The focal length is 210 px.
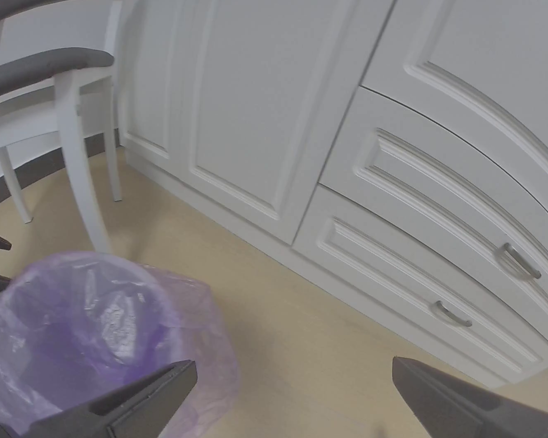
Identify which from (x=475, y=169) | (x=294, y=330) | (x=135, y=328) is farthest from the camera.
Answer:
(x=294, y=330)

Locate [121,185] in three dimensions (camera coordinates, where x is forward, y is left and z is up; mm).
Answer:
(695, 552, 139)

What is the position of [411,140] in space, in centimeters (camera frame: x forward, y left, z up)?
(28.5, -20.6, 12.8)

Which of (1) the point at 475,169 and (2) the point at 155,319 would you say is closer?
(2) the point at 155,319

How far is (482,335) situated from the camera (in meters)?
0.307

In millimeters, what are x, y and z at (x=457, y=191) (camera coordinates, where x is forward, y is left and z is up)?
(269, -285, 55)

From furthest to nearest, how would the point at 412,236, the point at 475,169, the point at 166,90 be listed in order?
1. the point at 166,90
2. the point at 412,236
3. the point at 475,169

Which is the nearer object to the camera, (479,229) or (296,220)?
(479,229)

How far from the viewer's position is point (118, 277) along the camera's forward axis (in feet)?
0.618

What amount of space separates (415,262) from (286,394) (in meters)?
0.356

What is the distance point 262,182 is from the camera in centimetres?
48.0

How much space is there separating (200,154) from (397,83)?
1.521 ft

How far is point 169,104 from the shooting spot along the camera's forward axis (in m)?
0.526

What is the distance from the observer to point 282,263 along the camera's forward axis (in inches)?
22.28

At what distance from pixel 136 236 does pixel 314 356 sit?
0.543 meters

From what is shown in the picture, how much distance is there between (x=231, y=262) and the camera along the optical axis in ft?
1.775

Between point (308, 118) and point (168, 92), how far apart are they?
406 mm

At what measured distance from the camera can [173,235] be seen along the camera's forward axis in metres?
0.566

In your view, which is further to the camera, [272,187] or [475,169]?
[272,187]

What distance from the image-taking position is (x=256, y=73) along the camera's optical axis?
1.236ft

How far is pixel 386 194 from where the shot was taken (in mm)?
340

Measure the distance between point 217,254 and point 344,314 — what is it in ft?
1.194

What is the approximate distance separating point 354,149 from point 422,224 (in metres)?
0.176
